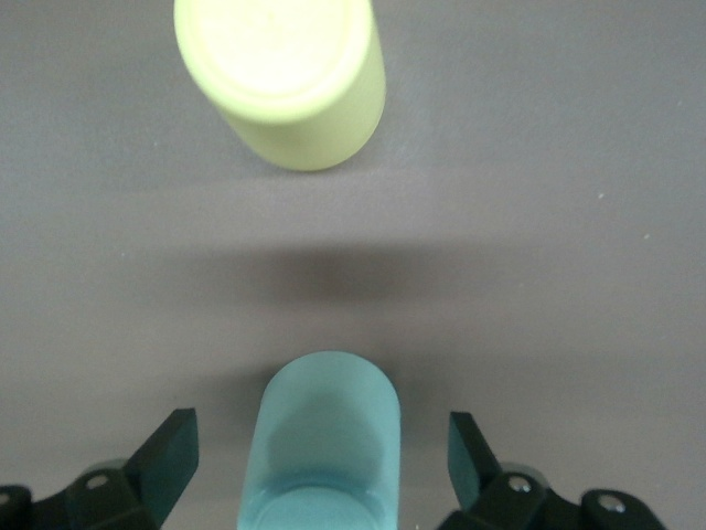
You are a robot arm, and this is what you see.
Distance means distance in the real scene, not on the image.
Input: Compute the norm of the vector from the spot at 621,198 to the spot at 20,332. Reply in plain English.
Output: It comes to 12in.
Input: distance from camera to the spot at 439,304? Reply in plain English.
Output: Maybe 9in.
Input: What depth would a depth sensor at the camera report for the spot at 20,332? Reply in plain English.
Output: Estimated at 9in.
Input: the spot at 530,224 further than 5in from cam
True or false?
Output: true
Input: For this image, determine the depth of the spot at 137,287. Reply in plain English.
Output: Estimated at 8in.
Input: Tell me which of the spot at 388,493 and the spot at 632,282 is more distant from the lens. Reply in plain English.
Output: My answer is the spot at 632,282.
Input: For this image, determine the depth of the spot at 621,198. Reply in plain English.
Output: Around 8in.
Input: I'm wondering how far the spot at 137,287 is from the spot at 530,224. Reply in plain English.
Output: They're about 8in apart.
